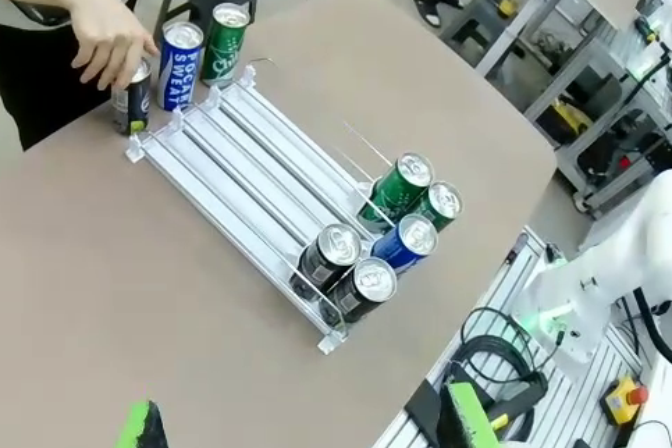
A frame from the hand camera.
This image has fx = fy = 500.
how far away is the can at pixel <336, 249> from the camera in this shot
Roughly is fine.
Answer: 54 cm
From this vantage point, how far off is the rack at pixel <235, 156>? Roughly is fine.
Answer: 70 cm
Would the can at pixel <336, 249> make it through a 11 cm-wide passage?
Answer: yes
Can you measure the rack at pixel <235, 156> to the can at pixel <336, 249>? Roughly is fine.
Answer: 24 cm
